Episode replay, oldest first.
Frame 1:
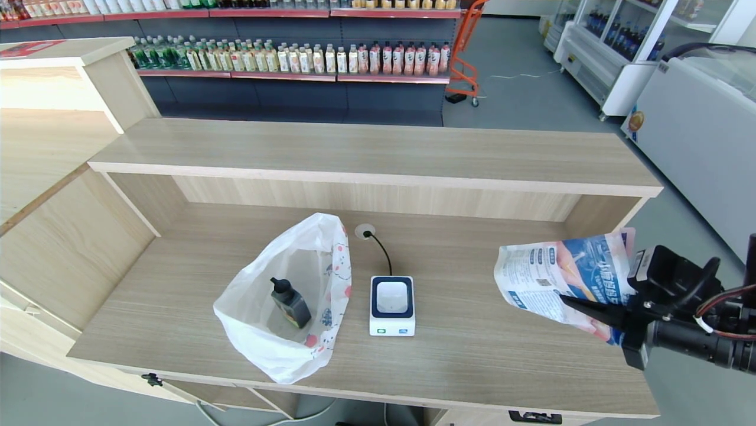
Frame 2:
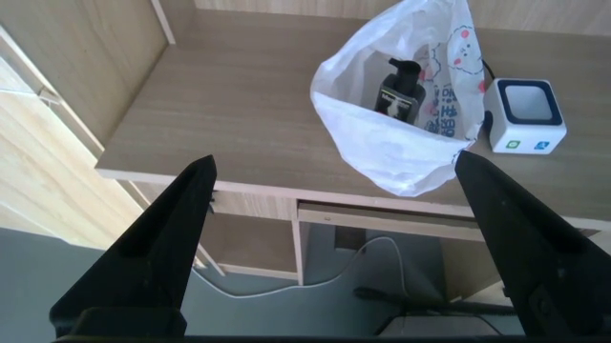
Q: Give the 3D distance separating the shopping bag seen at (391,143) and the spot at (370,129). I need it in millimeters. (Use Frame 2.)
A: 33
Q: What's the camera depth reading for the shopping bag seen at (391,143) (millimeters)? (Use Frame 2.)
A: 411
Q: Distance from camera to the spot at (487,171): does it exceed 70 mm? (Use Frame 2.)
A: Yes
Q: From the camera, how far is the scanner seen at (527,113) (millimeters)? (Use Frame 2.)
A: 477
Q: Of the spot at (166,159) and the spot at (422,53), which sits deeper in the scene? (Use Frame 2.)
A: spot at (422,53)
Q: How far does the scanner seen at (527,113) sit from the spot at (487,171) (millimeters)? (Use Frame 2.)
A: 474
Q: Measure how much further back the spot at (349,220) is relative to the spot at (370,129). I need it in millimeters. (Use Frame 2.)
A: 163
